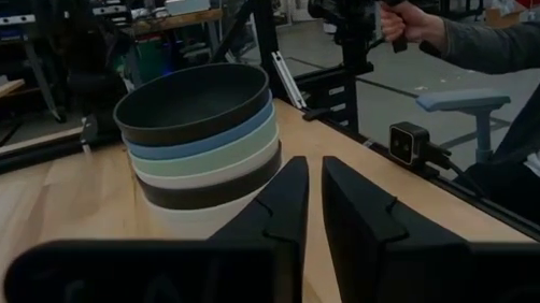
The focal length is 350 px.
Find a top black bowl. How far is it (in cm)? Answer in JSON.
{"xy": [189, 105], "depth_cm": 39.7}
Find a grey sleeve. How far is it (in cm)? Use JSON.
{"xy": [524, 46], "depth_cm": 73.6}
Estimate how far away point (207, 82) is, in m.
0.403
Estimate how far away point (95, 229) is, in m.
0.431
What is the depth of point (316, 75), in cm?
89.6
